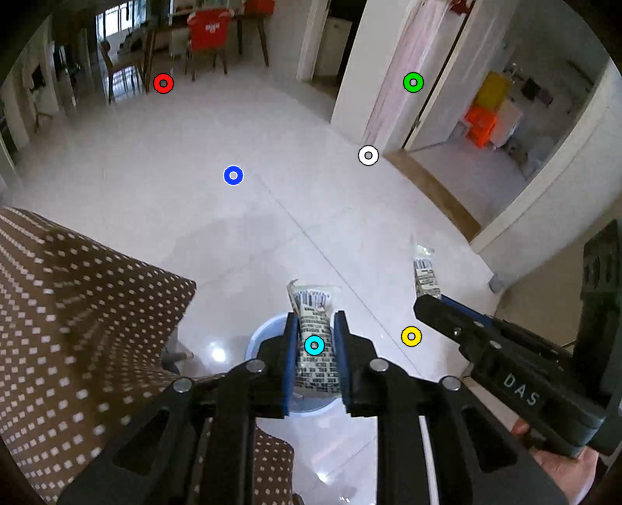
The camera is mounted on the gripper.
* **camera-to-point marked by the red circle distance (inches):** 62.5
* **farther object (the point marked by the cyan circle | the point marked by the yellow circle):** point marked by the yellow circle
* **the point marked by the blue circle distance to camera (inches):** 41.5
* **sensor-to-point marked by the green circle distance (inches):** 36.2
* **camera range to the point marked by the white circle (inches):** 53.7
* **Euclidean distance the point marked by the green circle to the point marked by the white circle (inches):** 22.0
